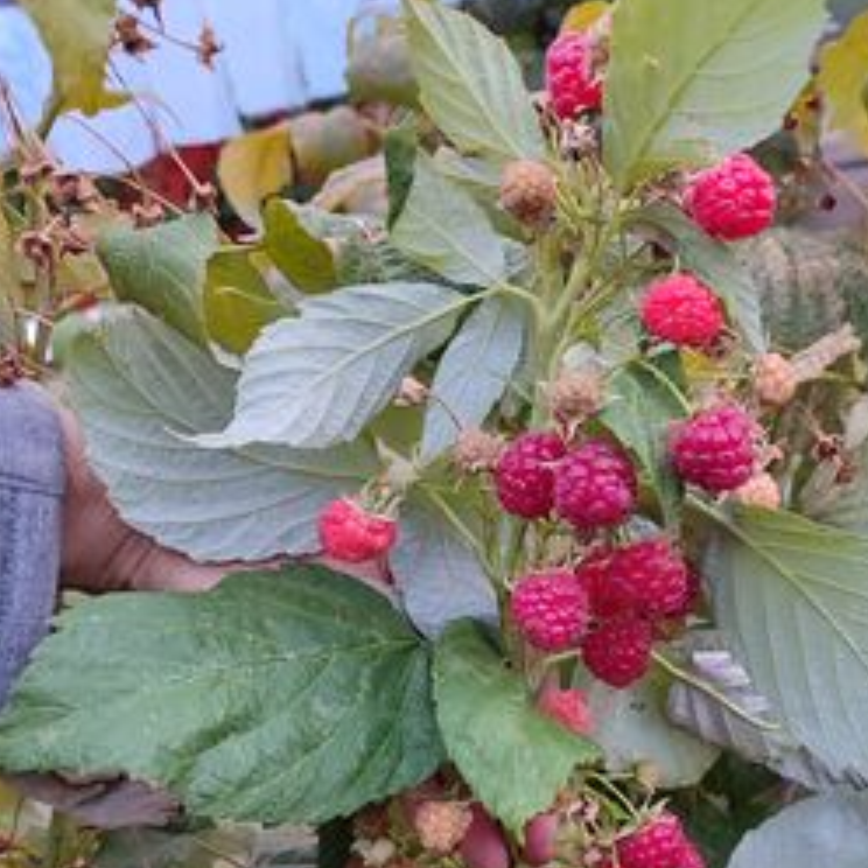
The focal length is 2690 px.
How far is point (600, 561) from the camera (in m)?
0.666
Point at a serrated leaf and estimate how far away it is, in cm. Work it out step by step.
Location: (232, 698)
Opposite edges: (15, 694), (428, 698)
Apparent size = sqrt((428 - 15)**2 + (698 - 694)**2) = 413 px
Physical size ~ 10.2 cm
Depth = focal length * physical size / apparent size = 2690 * 10.2 / 413 = 66.4 cm
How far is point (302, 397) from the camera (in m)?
0.642
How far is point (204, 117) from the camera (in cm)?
107.6
